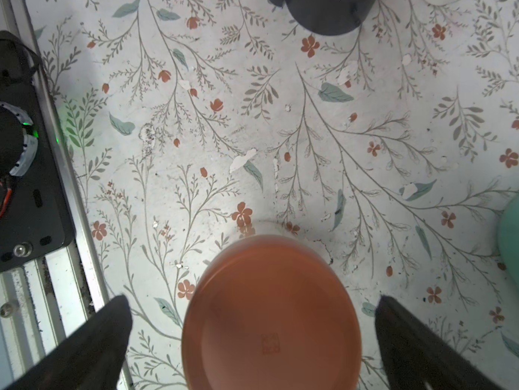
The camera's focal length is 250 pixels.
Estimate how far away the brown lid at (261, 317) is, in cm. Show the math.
Real size ≈ 7.7 cm
Edges: (185, 317), (356, 317)
Size in pixels = 356 - 185 = 171 px
Distance from the camera = focal length × real size / size in pixels = 250 × 7.7 / 171 = 11.3 cm
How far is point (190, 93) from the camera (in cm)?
24.1
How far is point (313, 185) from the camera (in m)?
0.23
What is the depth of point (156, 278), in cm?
22.3
